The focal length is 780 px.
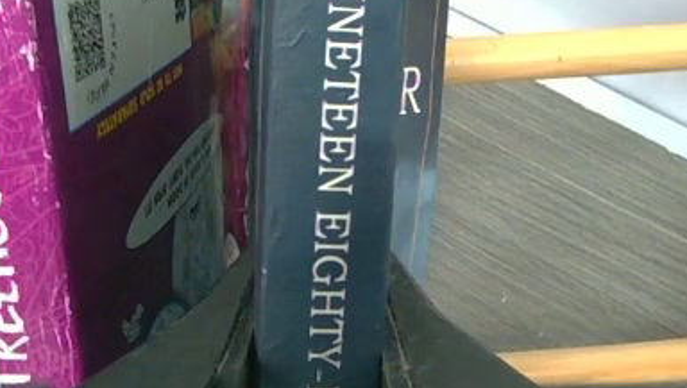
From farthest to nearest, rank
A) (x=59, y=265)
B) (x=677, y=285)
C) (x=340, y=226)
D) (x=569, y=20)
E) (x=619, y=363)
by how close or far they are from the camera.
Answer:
(x=569, y=20) > (x=677, y=285) > (x=619, y=363) > (x=59, y=265) > (x=340, y=226)

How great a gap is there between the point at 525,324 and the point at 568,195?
65mm

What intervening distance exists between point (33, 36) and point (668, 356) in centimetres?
25.3

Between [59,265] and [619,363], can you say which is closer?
[59,265]

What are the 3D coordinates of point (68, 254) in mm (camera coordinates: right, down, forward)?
(-42, 9, 118)

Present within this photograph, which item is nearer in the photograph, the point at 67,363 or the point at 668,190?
the point at 67,363

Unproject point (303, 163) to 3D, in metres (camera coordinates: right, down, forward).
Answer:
(-0.004, -0.003, 0.086)

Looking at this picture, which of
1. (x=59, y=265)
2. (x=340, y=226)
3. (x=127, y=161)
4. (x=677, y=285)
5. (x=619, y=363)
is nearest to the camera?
(x=340, y=226)

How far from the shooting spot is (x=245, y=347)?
0.316ft

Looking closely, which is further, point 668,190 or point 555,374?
point 668,190

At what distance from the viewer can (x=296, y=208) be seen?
0.285ft

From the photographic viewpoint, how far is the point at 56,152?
113 millimetres

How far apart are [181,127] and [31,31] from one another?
0.222 feet

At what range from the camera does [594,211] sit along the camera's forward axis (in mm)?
355

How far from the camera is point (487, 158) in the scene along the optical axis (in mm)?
367

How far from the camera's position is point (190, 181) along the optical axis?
18.0 cm

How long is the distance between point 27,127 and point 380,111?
55 millimetres

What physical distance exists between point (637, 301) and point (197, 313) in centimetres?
27.6

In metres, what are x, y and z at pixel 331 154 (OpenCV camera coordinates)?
(-0.001, -0.004, 0.086)

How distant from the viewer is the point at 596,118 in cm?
37.5

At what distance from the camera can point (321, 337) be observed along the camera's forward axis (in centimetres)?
9.2

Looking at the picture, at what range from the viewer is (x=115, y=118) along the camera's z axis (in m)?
0.13
